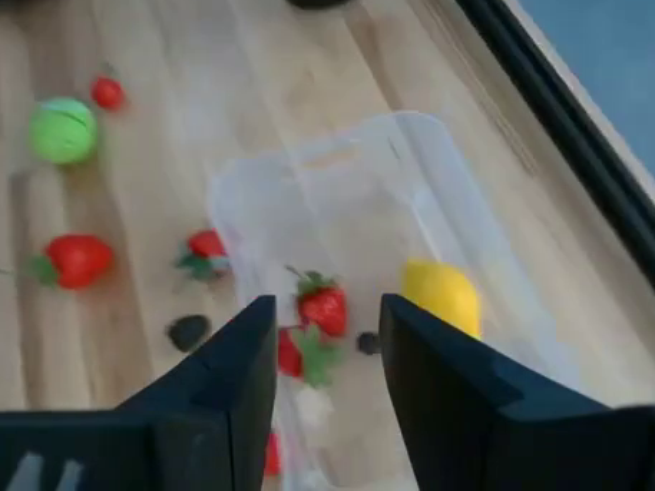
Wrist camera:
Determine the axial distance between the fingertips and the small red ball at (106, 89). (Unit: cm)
30.1 cm
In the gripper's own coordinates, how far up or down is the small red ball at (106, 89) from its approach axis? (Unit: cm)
3.5 cm up
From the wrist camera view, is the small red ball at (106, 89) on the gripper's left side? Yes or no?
Yes
